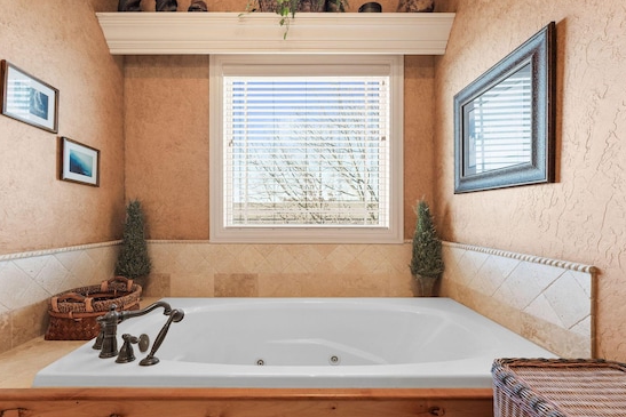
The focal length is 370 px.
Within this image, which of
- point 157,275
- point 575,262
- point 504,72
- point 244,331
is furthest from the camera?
point 157,275

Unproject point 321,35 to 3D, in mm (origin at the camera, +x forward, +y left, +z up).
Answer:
(2257, -45, 1038)

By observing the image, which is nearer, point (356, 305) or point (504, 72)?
point (504, 72)

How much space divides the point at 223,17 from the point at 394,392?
7.12ft

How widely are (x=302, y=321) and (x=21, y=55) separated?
1.81 metres

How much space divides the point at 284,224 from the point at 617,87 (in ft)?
5.83

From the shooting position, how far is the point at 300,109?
2460mm

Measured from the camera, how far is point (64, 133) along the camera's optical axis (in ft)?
5.98

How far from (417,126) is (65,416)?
2304 millimetres

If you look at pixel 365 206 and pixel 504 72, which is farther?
pixel 365 206

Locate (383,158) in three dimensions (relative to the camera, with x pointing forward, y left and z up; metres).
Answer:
(2.48, -0.46, 0.33)

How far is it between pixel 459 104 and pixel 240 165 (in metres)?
1.36

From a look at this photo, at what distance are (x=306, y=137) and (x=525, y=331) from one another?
1.61 m

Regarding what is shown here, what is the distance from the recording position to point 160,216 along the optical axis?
2.42 metres

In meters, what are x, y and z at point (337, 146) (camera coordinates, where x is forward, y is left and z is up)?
(2.47, -0.16, 0.41)

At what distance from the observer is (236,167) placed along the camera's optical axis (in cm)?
245

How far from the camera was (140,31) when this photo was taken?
2.22m

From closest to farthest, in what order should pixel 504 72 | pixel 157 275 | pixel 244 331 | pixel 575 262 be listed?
1. pixel 575 262
2. pixel 504 72
3. pixel 244 331
4. pixel 157 275

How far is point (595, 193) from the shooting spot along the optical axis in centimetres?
119

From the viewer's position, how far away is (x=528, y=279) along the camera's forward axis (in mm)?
1489

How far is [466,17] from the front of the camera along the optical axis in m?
2.06

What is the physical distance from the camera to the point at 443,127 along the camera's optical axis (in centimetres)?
233

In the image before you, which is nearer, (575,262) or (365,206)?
(575,262)
